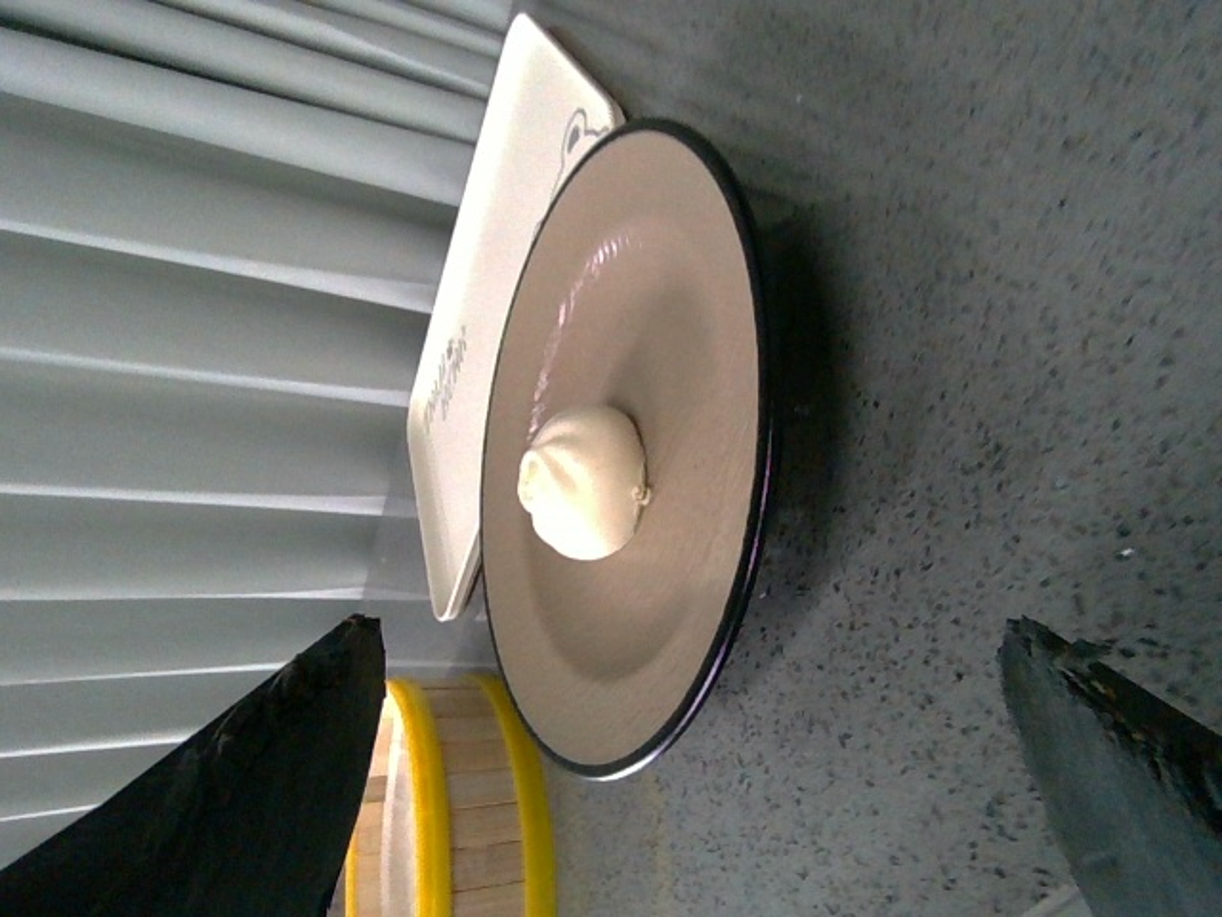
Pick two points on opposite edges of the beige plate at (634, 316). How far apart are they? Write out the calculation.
Real size ≈ 20.3 cm
Edges: (585, 775), (670, 125)
Apparent size = sqrt((670 - 585)^2 + (775 - 125)^2) = 656 px
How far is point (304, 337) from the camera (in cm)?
74.3
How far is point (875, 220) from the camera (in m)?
0.214
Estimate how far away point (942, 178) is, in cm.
19.4
